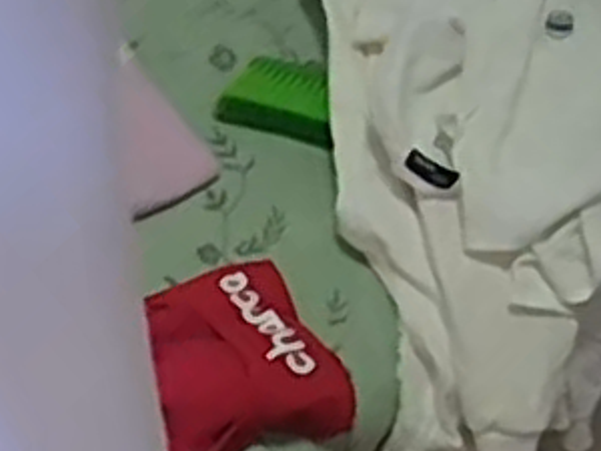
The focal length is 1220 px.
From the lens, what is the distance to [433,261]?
1126 mm

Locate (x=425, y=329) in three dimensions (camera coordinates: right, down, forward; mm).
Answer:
(112, 93, 1116)

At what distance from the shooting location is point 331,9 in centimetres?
130.3

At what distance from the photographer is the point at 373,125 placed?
1.18 m

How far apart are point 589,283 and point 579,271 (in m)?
0.02

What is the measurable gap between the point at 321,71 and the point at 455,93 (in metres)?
0.19

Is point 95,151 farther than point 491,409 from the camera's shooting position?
No

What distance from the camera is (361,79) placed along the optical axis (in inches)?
48.25

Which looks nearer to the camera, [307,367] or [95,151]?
[95,151]

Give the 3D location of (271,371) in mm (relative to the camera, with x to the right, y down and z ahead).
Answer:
(-25, 120, 1016)

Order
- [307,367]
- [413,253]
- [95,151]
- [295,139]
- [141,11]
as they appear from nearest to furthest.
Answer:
[95,151]
[307,367]
[413,253]
[295,139]
[141,11]

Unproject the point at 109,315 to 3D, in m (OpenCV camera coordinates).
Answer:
(-0.069, 0.032, 0.437)

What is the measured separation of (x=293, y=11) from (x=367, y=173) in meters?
0.28

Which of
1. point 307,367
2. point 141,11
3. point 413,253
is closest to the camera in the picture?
point 307,367

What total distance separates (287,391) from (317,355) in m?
0.05

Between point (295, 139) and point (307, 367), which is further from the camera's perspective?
point (295, 139)

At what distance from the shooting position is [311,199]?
121.0cm

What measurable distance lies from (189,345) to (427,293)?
232 mm

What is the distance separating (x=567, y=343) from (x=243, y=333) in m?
0.30

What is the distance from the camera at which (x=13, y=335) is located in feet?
1.34

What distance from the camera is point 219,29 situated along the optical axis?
53.25 inches

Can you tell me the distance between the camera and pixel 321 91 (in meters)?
1.27

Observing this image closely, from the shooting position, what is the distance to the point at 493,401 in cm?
110.9
